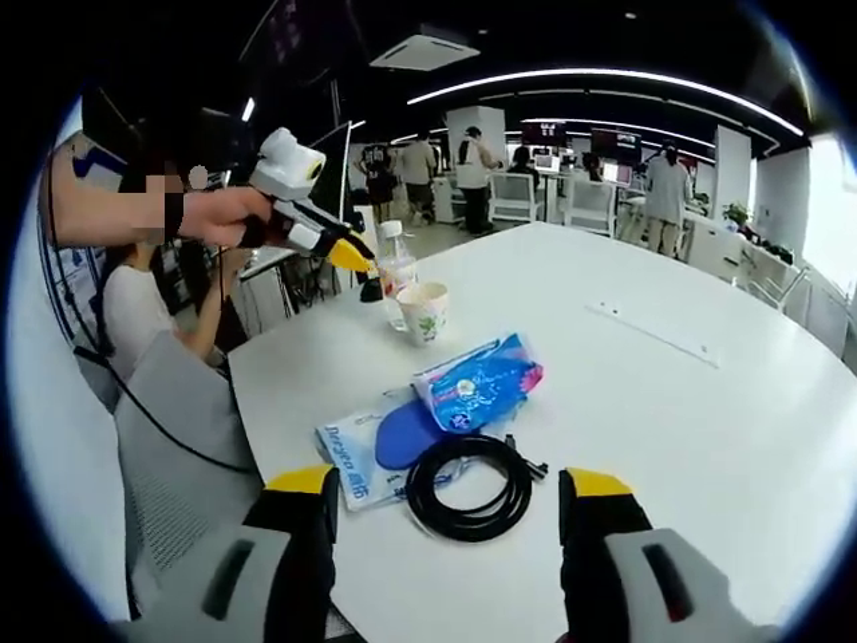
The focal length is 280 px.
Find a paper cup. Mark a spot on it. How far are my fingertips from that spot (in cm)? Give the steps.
Where the fingertips would meet: pixel (464, 452), depth ≈ 12.8 cm
Paper cup: pixel (430, 318), depth ≈ 39.4 cm
Forward = object depth − fingertip depth = 39.4 − 12.8 = 26.6 cm
Right of the fingertips ≈ -2.6 cm
Down from the fingertips ≈ -8.2 cm
Total distance = √(forward² + right² + down²) = √(26.6² + (-2.6)² + (-8.2)²) = 28.0 cm
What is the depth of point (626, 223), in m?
2.52
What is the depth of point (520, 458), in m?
0.24
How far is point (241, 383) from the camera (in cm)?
39.1
